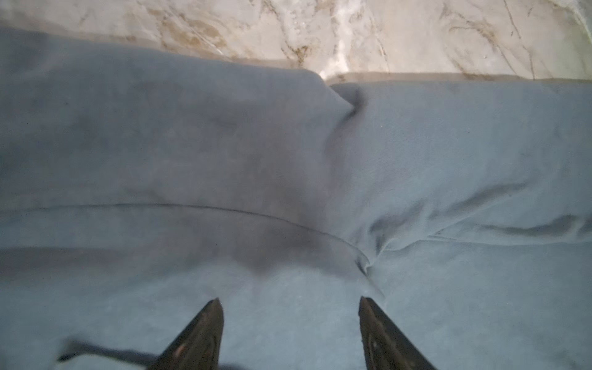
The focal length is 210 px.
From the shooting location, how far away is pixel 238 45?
139mm

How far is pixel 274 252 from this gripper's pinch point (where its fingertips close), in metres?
0.047

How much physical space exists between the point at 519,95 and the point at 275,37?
20.6 cm

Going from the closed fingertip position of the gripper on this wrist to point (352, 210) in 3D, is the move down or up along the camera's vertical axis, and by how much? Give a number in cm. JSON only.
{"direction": "up", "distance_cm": 3.9}

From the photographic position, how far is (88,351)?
0.119 metres

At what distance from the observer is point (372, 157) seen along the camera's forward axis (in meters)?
0.147

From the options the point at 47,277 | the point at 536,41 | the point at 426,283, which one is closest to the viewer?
the point at 47,277

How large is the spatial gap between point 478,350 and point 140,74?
11.71 inches

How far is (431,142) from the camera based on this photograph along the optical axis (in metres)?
0.155

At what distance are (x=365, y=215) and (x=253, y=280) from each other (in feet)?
0.281

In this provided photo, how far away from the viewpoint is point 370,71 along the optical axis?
0.153 m

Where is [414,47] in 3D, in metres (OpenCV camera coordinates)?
(0.094, -0.105, 0.161)

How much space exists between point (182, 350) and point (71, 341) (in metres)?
0.111

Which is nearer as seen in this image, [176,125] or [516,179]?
[176,125]

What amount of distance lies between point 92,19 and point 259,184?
0.447ft

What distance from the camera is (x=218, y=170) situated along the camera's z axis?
134mm

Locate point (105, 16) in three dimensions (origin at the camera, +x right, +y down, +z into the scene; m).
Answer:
(-0.114, -0.100, 0.127)

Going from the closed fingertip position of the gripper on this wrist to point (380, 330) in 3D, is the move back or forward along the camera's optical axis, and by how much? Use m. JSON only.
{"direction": "back", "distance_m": 0.023}

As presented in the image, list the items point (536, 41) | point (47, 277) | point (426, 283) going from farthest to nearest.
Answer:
point (536, 41) > point (426, 283) > point (47, 277)

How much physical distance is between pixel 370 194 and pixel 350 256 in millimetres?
43

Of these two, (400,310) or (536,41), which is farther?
(536,41)

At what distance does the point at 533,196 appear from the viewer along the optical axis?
168mm

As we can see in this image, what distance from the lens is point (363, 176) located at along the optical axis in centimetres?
14.5

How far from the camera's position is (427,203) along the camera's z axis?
5.96 inches

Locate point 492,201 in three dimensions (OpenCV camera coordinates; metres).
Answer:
(0.155, 0.007, 0.161)

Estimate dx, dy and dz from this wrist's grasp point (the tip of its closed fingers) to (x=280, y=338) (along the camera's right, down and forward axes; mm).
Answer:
(-7, 39, 41)
